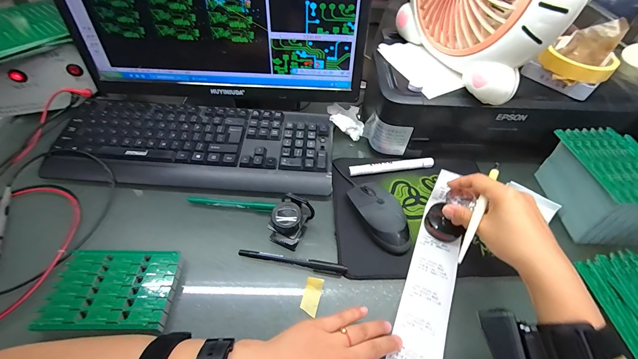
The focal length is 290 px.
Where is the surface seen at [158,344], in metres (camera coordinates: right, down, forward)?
(-0.130, 0.134, 0.236)

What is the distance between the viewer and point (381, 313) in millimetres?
342

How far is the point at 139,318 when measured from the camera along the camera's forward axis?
31.1cm

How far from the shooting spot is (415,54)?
482mm

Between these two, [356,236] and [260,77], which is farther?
[260,77]

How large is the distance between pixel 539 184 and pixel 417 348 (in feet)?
1.178

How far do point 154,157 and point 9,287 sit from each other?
8.74 inches

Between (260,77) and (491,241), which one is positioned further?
(260,77)

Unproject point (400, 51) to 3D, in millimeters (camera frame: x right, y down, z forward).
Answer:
(138, -216, 491)

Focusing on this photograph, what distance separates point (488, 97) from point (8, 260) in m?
0.638

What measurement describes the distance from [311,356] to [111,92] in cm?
56.7

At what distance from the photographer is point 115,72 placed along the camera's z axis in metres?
0.478

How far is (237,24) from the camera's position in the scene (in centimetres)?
43.0

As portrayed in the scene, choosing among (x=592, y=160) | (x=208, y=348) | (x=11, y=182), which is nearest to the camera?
(x=208, y=348)

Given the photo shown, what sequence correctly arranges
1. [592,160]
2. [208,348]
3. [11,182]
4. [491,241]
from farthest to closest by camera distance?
[11,182] → [592,160] → [491,241] → [208,348]

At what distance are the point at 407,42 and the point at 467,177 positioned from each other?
28.5 cm

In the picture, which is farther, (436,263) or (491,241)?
(436,263)

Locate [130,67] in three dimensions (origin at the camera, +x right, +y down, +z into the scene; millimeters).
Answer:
(-309, -183, 478)

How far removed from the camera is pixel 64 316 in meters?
0.308

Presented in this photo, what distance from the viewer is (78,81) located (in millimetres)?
526

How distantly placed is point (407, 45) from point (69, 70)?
59.1cm

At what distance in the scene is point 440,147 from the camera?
1.616 ft

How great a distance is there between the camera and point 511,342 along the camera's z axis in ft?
0.867
